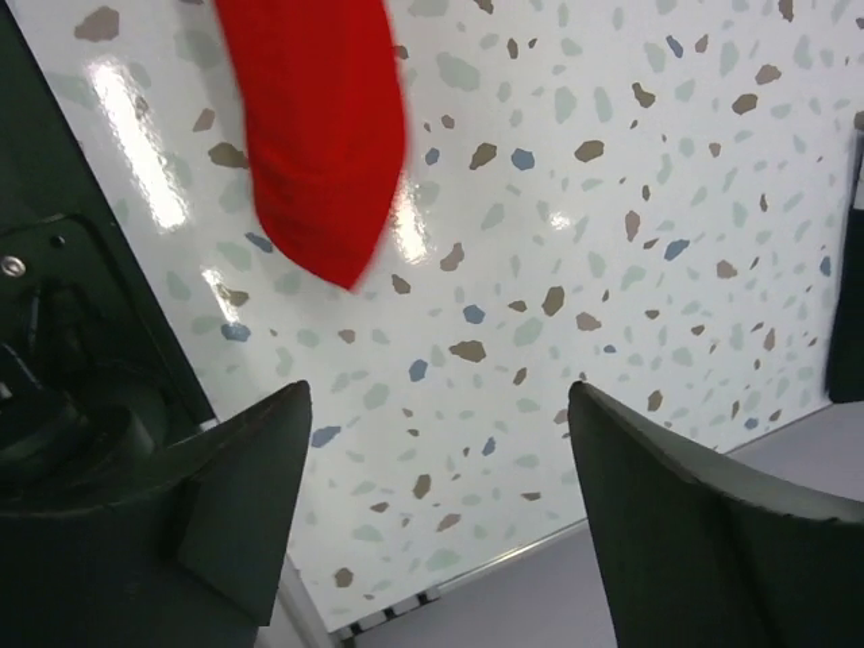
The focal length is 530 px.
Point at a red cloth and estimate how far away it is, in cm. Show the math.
Position in the image: (313, 60)
Edges: (248, 150), (403, 120)
Size in the image = √((403 - 248)² + (150 - 120)²) = 158 px
Real size ≈ 8.3 cm
Distance from the camera = focal length × real size / size in the image = 530 × 8.3 / 158 = 27.8 cm
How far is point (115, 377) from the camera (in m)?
0.261
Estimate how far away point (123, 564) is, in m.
0.063
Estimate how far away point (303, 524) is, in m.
0.363
